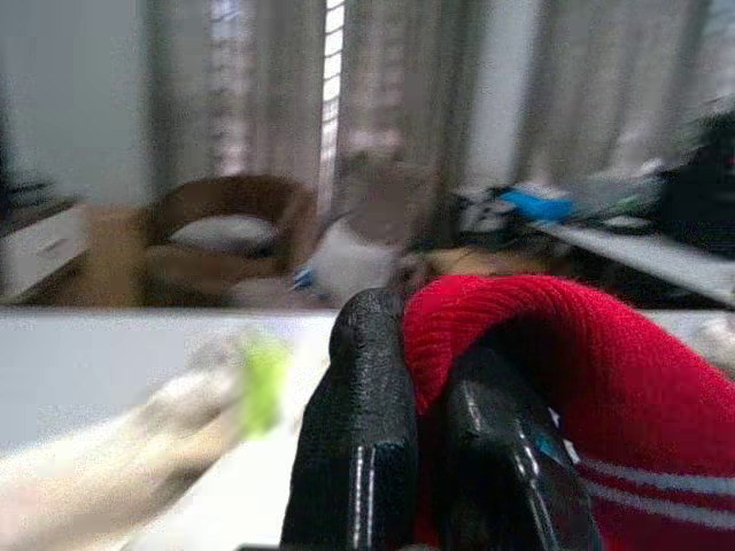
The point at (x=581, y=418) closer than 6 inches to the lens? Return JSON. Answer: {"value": true}
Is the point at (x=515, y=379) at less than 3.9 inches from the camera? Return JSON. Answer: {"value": true}
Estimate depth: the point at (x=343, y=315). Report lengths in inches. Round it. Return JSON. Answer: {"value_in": 3}
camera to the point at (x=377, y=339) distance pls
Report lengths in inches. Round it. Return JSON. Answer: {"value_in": 3}
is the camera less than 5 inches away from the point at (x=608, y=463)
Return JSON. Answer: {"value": true}
